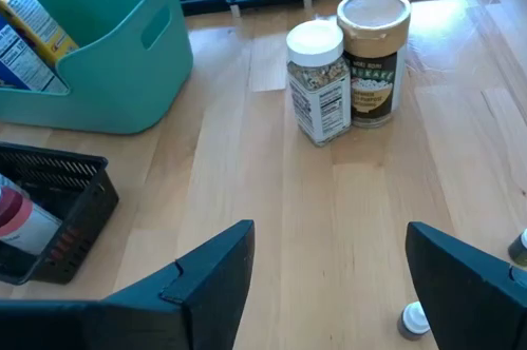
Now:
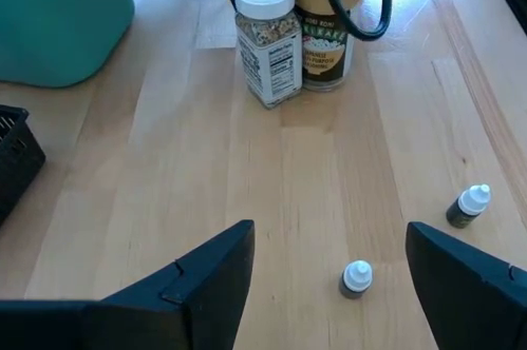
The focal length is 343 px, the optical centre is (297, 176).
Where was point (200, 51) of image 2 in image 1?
[252, 93]
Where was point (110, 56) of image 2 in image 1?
[173, 103]
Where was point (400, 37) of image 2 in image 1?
[447, 70]
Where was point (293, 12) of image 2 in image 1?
[342, 57]
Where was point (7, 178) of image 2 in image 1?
[89, 219]
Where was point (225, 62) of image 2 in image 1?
[276, 104]
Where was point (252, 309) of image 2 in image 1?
[311, 348]
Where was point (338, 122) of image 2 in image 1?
[388, 158]
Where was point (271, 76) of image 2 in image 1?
[322, 117]
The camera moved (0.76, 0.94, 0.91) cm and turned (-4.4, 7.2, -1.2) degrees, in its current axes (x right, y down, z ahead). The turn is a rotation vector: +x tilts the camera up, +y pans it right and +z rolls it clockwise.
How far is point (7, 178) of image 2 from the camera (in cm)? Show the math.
Match in image 1: (89, 219)
Lens distortion: small
Corrected for the turn = (89, 219) rotated by (4.4, -7.2, 1.2) degrees = (26, 190)
Shift in x = 26 - 7 = 19 px
Pixels from centre = 26 - 297 = -271 px
Depth = (focal length × move right - pixels from centre × move ahead) / shift = (343 × 0.76 - (-271) × 0.91) / 19 = (260.68 - (-246.61)) / 19 = 507.29 / 19 = 26.7 cm
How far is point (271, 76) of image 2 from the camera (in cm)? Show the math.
Match in image 1: (322, 117)
Lens distortion: small
Corrected for the turn = (322, 117) rotated by (4.4, -7.2, 1.2) degrees = (280, 90)
Shift in y = 90 - 76 = 14 px
Pixels from centre = 90 - 176 = -86 px
Depth = (focal length × move down - pixels from centre × move ahead) / shift = (343 × 0.94 - (-86) × 0.91) / 14 = (322.42 - (-78.26)) / 14 = 400.68 / 14 = 28.6 cm
